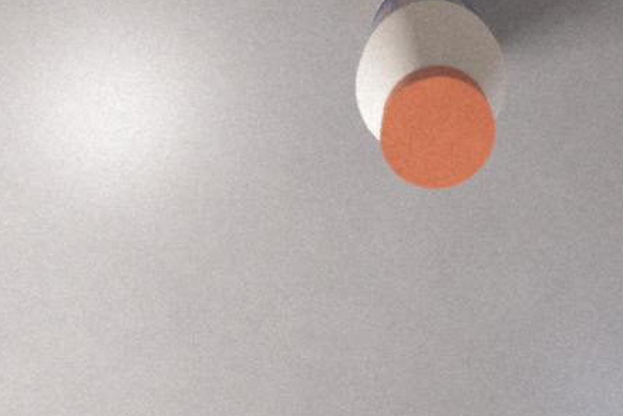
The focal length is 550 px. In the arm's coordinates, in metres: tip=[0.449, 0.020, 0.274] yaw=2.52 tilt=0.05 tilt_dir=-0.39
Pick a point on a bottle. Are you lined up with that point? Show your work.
Bottle: pixel (431, 100)
Spot straight below the gripper: (376, 61)
Error right in the picture ≈ 0.021 m
Error up in the picture ≈ 0.025 m (measured parallel to the ground, though from here the point appears below the landing spot)
Picture right, in the arm's axes = (cos(yaw), sin(yaw)) = (cos(2.52), sin(2.52)) = (-0.813, 0.582)
Picture up, in the arm's axes = (-sin(yaw), cos(yaw)) = (-0.582, -0.813)
Move = error right × picture right + error up × picture up = 0.021 × (-0.813, 0.582) + 0.025 × (-0.582, -0.813) = (-0.032, -0.008) m
New position = tip + move = (0.449, 0.020) + (-0.032, -0.008) = (0.417, 0.012) m
Length of the move = √((-0.032)² + (-0.008)²) = 0.033 m
Lined up (within 0.02 m)? 0.033 ≥ 0.02, so no
